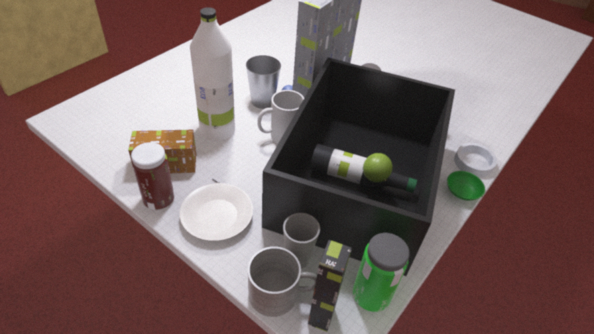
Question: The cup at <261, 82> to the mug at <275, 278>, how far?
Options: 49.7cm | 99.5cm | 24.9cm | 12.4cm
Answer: 49.7cm

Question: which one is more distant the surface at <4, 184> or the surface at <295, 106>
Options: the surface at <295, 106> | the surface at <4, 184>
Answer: the surface at <4, 184>

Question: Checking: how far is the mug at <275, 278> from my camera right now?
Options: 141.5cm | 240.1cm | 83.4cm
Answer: 83.4cm

